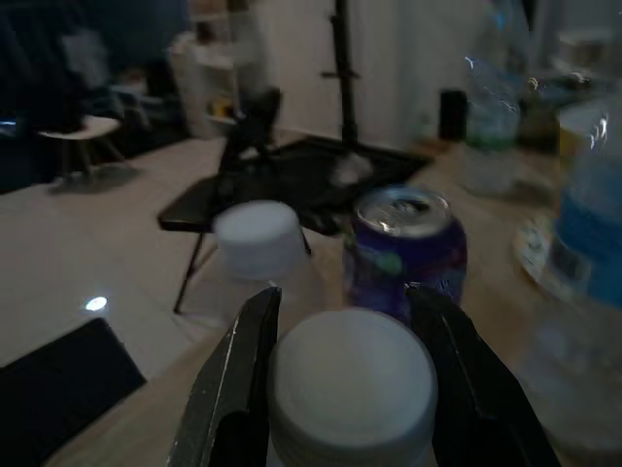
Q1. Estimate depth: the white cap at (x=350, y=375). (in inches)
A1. 3.0 in

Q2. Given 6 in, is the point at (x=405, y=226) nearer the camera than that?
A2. no

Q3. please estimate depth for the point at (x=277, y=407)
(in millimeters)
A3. 74 mm

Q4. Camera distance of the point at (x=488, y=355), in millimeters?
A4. 73 mm

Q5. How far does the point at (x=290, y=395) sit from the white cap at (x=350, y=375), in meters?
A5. 0.012 m

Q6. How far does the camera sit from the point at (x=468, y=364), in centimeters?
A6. 7.1 cm

